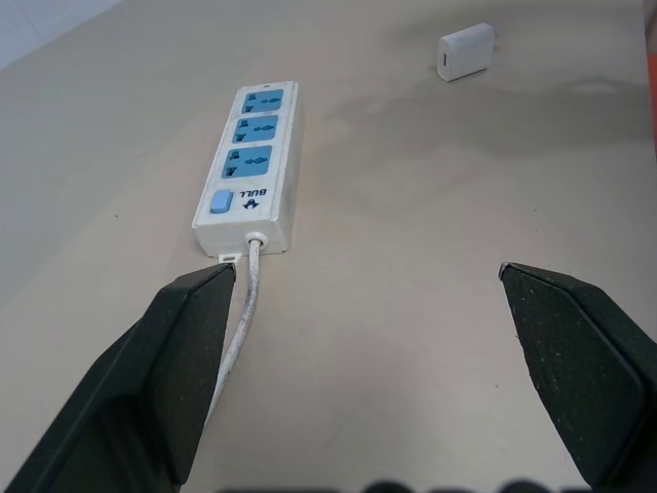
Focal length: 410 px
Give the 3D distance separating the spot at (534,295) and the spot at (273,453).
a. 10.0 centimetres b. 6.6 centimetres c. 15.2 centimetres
c
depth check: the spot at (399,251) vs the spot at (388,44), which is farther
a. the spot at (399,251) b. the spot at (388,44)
b
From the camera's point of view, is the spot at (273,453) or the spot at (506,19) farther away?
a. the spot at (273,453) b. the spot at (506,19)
b
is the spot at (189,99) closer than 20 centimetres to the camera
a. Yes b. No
b
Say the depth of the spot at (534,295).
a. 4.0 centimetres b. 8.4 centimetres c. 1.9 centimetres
b
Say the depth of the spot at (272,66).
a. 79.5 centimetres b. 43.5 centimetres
b
